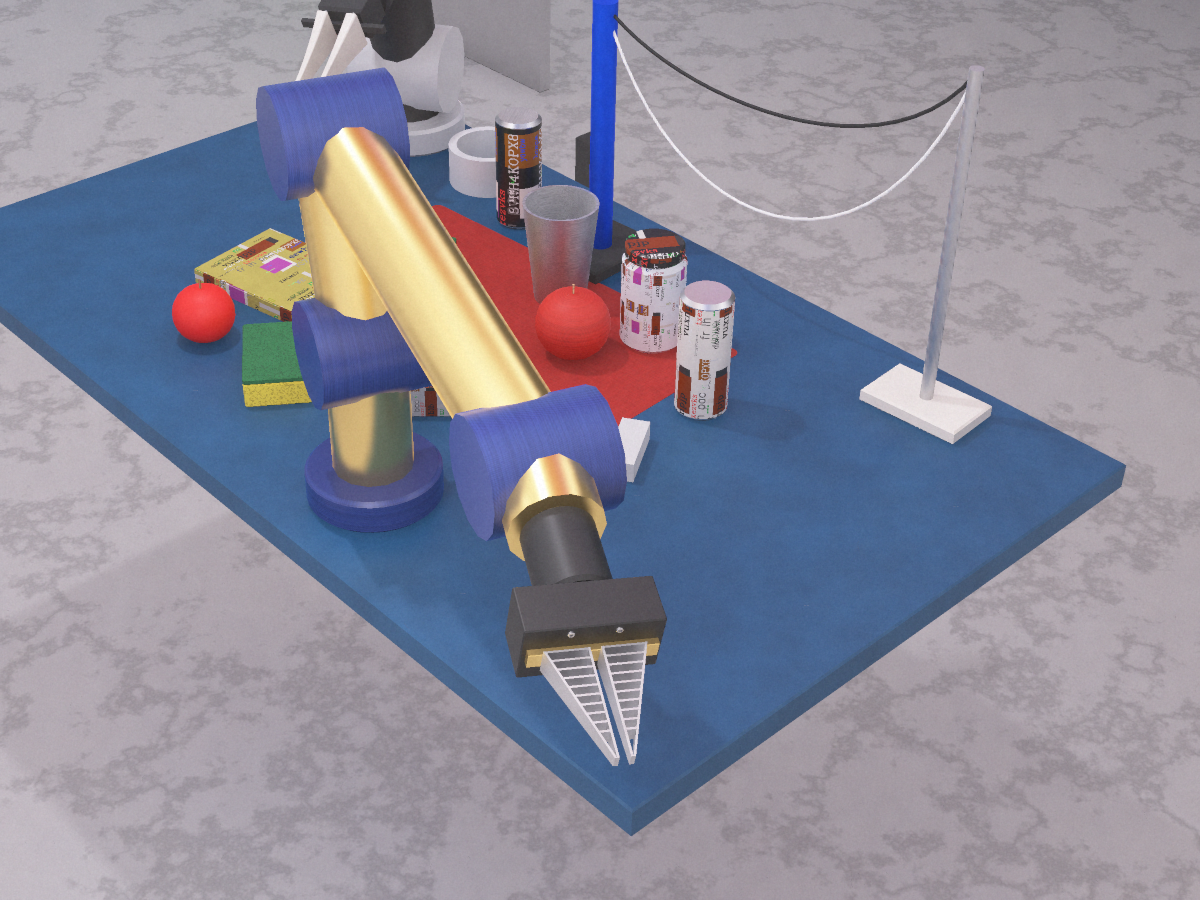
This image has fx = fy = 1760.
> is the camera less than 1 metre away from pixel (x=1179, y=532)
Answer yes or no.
no
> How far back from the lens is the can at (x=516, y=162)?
2.00 metres
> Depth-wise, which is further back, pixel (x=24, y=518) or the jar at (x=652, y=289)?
pixel (x=24, y=518)
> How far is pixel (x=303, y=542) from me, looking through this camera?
1.58 metres
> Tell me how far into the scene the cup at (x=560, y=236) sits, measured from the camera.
1.84 metres
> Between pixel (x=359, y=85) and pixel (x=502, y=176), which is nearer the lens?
pixel (x=359, y=85)
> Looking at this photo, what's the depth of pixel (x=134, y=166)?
2.16 metres
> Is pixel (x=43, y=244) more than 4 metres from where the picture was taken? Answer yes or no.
no
